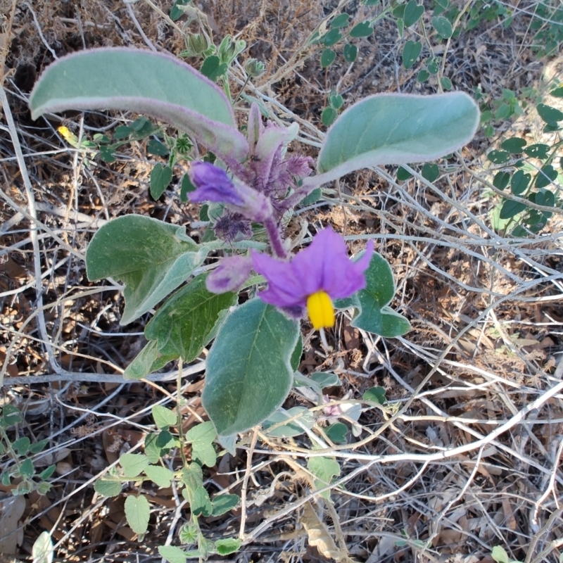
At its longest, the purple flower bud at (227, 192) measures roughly 22mm.
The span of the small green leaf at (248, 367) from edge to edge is 25mm.
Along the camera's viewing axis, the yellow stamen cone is 189mm out.
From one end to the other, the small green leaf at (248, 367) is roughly 39mm.
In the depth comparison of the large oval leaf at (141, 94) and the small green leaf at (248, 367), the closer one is the large oval leaf.
